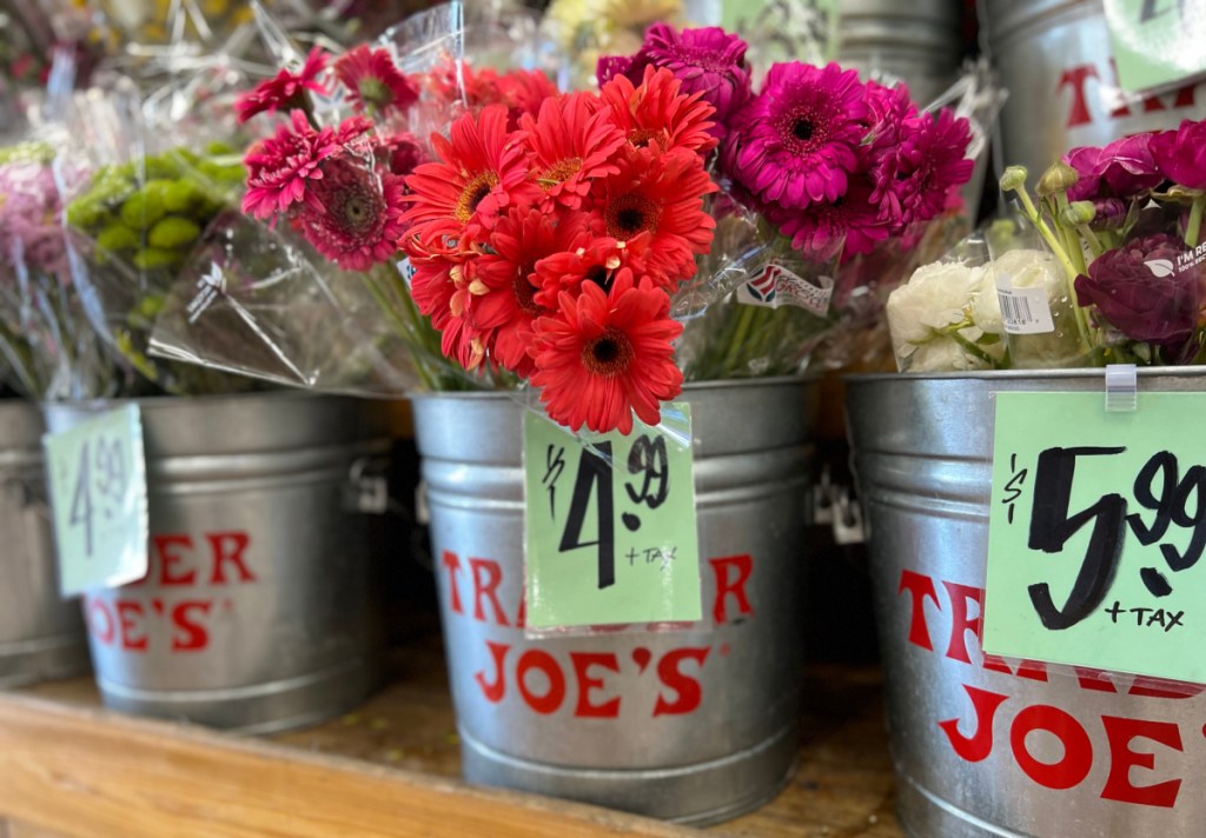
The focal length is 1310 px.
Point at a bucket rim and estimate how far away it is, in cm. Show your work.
Position in the image: (686, 390)
Edge pixels: (406, 397), (819, 379)
Span in pixels = sqrt((819 - 406)^2 + (397 - 379)^2) = 413 px
Actual span ≈ 27.1 cm
Distance = focal length * actual span / span in pixels = 1310 * 27.1 / 413 = 86.0 cm
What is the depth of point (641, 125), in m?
0.75
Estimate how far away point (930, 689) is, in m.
0.83
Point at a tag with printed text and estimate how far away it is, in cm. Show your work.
Position in the image: (610, 524)
Edge pixels: (610, 623), (613, 434)
Span in pixels = sqrt((613 - 610)^2 + (623 - 434)^2) = 189 px
Actual span ≈ 12.3 cm
Distance = focal length * actual span / span in pixels = 1310 * 12.3 / 189 = 85.3 cm
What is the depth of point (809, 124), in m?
0.79
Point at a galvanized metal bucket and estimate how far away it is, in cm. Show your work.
Position in the image: (636, 680)
Edge pixels: (516, 401), (687, 822)
Span in pixels = sqrt((687 - 516)^2 + (822 - 401)^2) = 454 px
Actual span ≈ 31.5 cm
Distance = focal length * actual span / span in pixels = 1310 * 31.5 / 454 = 90.9 cm
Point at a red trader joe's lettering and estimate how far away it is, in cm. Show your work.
Position in the image: (585, 666)
Edge pixels: (450, 610), (724, 651)
Span in pixels = sqrt((724 - 450)^2 + (651 - 610)^2) = 277 px
Actual span ≈ 19.1 cm
Distance = focal length * actual span / span in pixels = 1310 * 19.1 / 277 = 90.3 cm
